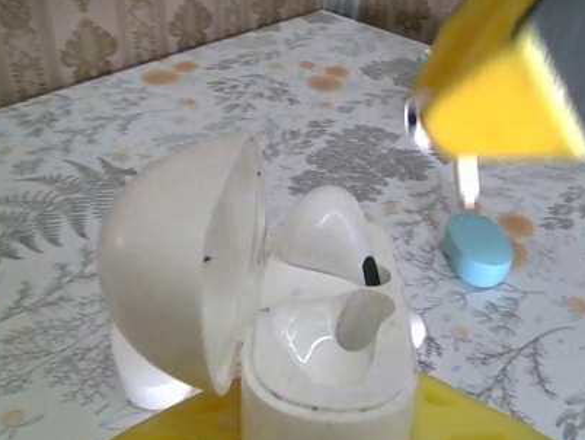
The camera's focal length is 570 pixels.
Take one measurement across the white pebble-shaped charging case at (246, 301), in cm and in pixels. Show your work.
Actual size ≈ 4.2 cm
Edges: (118, 194), (408, 435)
Size in pixels = √((408 - 118)² + (435 - 194)²) = 377 px
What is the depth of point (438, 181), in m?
0.496
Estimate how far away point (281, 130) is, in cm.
54.8
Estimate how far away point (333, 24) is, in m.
0.818
